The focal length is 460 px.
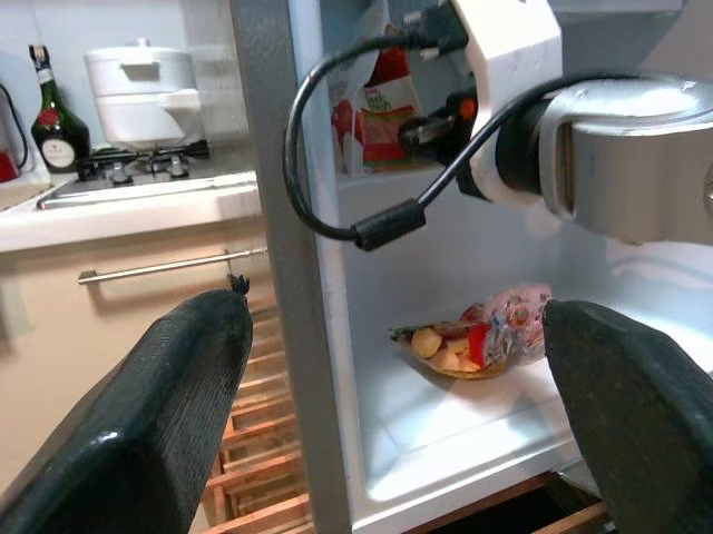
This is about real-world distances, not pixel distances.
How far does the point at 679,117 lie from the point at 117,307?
0.64 meters

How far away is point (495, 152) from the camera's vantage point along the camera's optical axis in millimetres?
212

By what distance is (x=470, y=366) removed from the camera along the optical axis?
347mm

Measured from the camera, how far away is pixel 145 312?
619 mm

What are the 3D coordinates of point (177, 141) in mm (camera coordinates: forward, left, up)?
(834, 342, 232)

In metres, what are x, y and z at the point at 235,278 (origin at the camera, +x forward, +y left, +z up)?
(0.601, 0.168, -0.017)

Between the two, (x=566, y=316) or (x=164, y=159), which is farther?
(x=164, y=159)

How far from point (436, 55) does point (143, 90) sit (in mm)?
748

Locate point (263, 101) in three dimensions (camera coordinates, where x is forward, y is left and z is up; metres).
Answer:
(0.183, 0.040, 0.067)

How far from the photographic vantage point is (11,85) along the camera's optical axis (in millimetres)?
869

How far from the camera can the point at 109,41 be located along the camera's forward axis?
0.90m

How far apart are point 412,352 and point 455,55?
0.824 ft

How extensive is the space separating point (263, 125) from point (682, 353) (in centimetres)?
16.4

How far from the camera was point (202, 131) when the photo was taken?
0.85 metres

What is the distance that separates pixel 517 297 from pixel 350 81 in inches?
9.30

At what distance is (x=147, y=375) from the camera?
62 mm

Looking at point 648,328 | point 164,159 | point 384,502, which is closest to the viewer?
point 648,328

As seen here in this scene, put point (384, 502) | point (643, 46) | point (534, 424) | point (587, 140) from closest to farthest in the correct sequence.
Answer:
point (587, 140) → point (384, 502) → point (534, 424) → point (643, 46)

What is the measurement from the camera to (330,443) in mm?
257

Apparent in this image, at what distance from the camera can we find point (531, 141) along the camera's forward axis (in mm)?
193

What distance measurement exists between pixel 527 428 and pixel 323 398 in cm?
17.8

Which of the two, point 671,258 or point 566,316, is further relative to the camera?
point 671,258

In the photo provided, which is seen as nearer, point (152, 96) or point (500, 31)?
point (500, 31)
